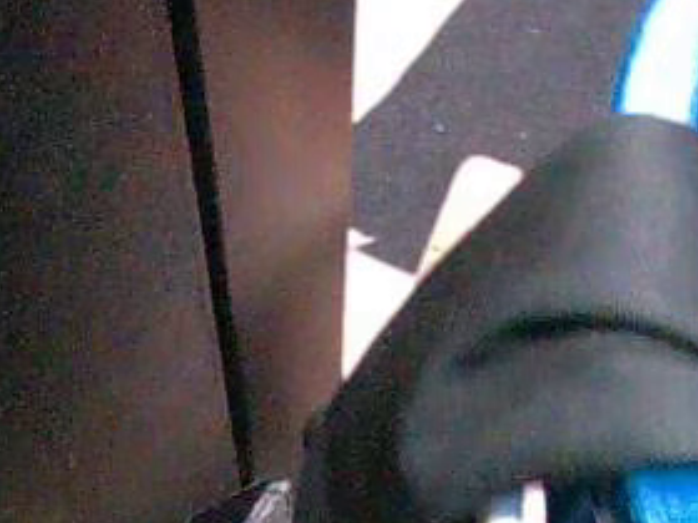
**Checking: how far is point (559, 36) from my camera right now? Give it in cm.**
~90.2 cm.

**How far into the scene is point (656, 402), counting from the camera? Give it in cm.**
~11.0 cm.

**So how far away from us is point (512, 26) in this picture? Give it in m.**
~0.909 m.

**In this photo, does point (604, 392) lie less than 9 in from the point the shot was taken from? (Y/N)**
Y.

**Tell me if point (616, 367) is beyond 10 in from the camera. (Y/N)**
N.

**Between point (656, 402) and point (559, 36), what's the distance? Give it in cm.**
~83.2 cm.

